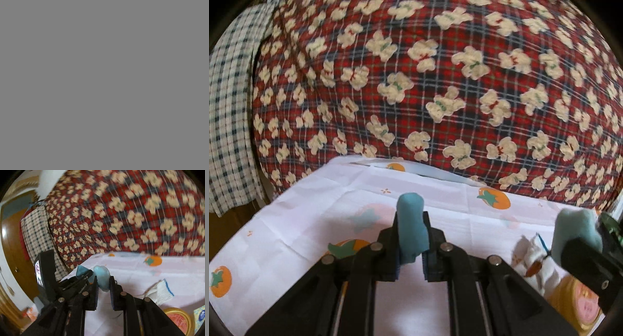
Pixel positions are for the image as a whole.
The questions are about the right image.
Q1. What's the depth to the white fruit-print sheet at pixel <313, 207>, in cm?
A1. 23.3 centimeters

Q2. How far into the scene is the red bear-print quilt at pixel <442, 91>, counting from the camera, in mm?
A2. 274 millimeters

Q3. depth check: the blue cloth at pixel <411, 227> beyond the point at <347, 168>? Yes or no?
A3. no

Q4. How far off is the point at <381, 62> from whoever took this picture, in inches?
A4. 10.5 inches

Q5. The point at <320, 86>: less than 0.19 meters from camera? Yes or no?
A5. no

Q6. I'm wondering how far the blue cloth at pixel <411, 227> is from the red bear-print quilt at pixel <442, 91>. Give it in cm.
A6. 28.3 centimeters

